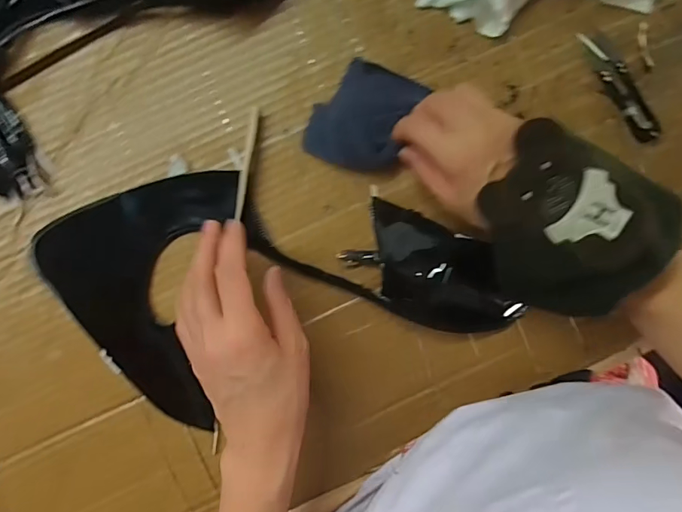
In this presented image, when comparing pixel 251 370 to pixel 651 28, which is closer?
pixel 251 370

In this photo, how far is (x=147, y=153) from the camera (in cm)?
35.5

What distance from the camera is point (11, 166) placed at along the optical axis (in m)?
0.335

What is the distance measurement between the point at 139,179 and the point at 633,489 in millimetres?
370

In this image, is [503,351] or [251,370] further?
[503,351]

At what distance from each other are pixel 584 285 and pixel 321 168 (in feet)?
0.693

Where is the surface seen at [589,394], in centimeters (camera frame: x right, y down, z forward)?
(17.6, 9.8, 30.8)

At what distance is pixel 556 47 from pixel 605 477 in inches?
12.69

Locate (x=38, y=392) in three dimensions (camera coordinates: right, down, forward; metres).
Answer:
(-0.246, 0.111, 0.354)

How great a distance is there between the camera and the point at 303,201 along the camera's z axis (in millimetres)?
358

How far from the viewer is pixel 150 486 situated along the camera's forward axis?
14.02 inches

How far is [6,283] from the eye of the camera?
356 mm

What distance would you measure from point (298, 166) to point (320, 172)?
0.061ft

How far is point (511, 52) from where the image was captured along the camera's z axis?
0.359 metres

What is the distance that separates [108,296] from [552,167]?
0.346 m

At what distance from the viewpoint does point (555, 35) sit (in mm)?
359

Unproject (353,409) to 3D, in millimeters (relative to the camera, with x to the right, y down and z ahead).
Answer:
(10, 127, 361)

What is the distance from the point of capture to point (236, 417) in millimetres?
271

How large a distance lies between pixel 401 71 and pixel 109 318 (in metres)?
0.310

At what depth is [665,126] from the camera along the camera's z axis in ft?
1.175

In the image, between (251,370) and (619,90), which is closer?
(251,370)
